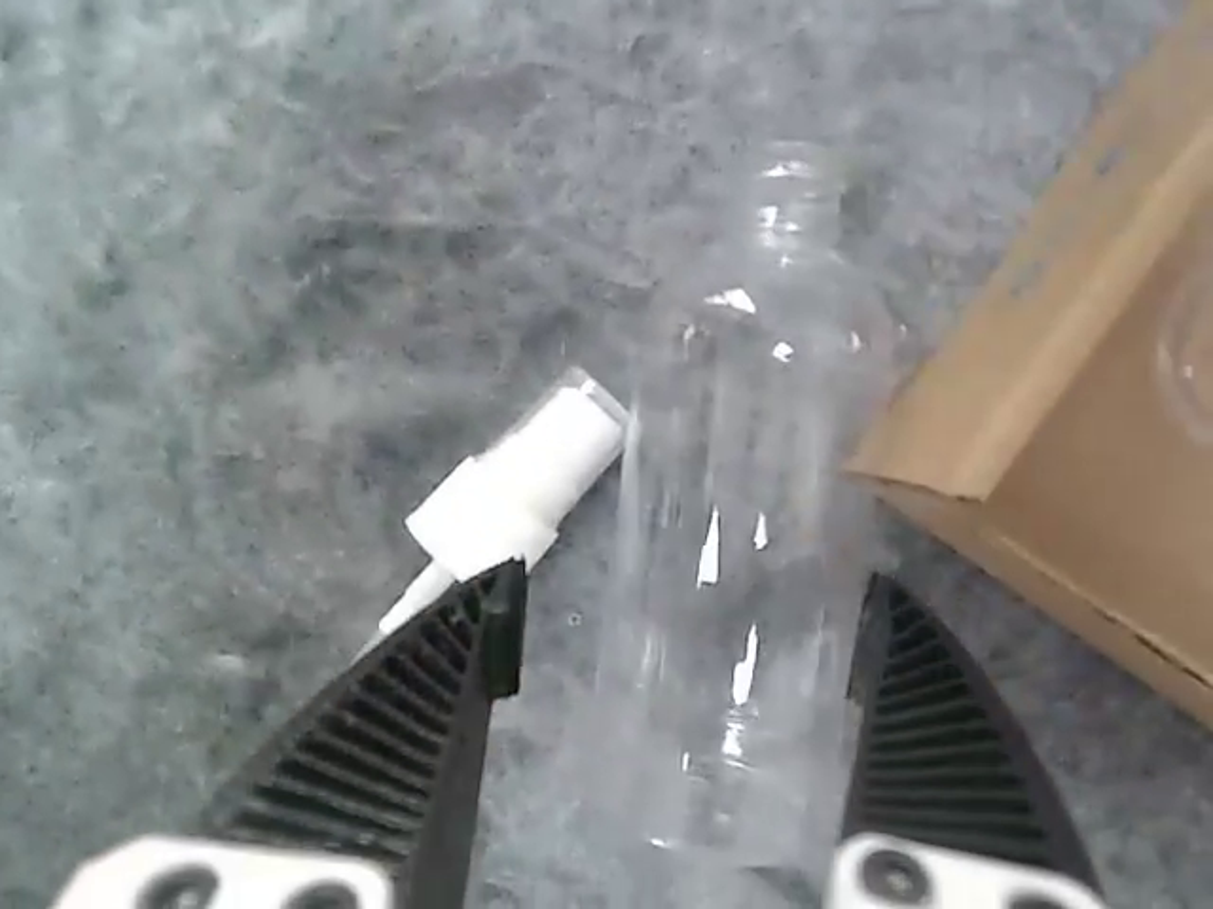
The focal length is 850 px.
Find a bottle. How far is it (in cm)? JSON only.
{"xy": [764, 368], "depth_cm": 16.0}
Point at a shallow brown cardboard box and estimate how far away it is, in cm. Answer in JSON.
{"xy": [1050, 463], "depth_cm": 16.5}
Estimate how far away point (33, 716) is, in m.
0.170
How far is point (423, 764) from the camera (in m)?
0.093
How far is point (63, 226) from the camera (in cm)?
16.5
